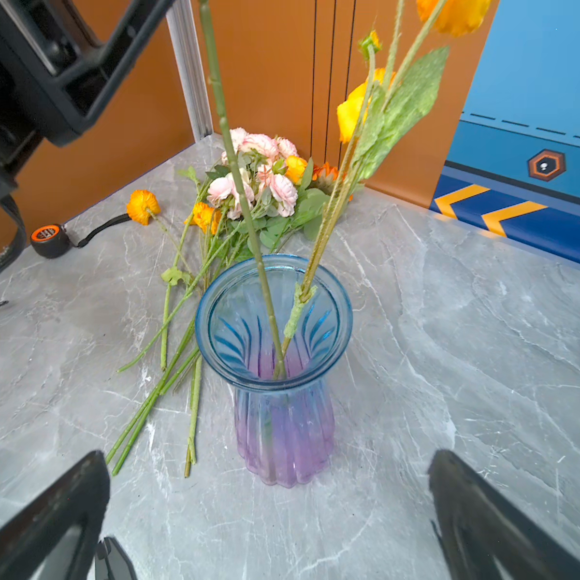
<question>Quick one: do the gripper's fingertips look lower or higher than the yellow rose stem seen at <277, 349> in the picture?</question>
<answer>lower</answer>
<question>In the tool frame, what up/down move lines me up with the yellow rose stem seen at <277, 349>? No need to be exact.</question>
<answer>down: 0.07 m</answer>
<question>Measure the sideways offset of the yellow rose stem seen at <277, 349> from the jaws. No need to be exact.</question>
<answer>right: 0.01 m</answer>
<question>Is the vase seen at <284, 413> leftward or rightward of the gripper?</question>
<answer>right</answer>
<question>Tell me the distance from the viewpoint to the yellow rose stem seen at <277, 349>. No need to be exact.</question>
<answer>0.25 m</answer>
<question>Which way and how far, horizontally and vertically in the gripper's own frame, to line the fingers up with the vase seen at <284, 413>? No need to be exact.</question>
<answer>right: 0.01 m; down: 0.10 m</answer>
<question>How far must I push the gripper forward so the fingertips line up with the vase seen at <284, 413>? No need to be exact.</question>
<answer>0.11 m</answer>
